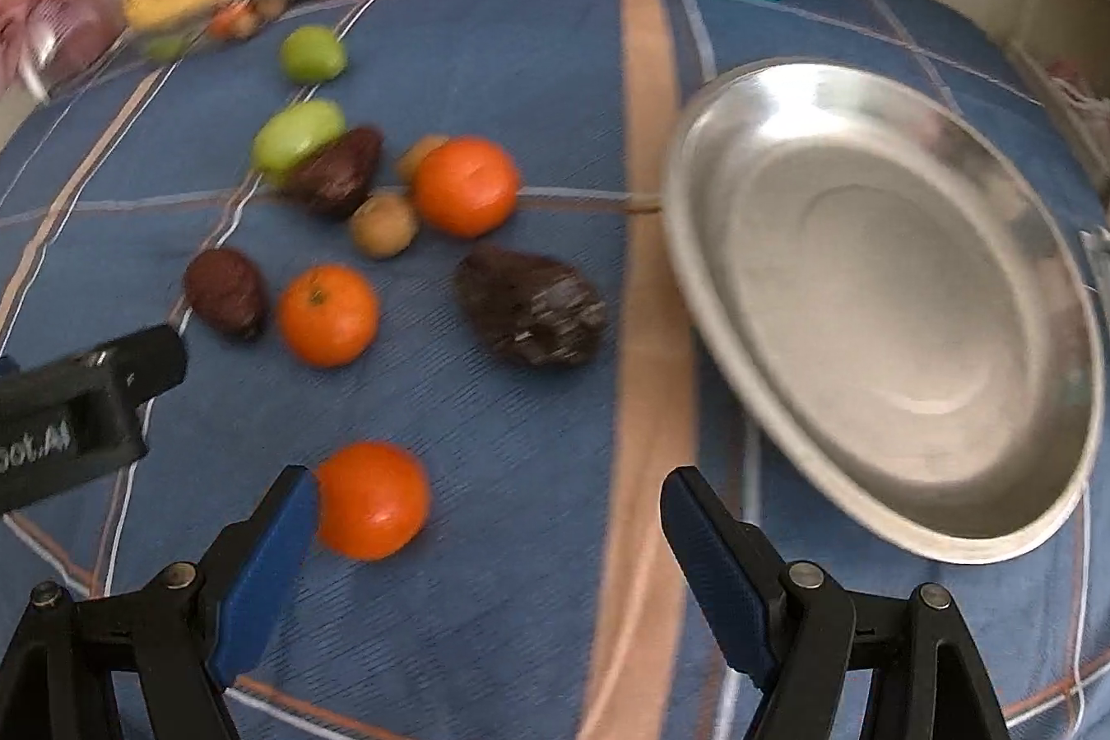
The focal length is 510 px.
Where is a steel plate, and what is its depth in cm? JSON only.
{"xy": [899, 537], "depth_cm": 9.3}
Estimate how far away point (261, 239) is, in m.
0.221
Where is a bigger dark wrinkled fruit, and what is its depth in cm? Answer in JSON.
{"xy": [531, 306], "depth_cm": 14.7}
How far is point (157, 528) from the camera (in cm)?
16.0
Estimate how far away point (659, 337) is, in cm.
16.7
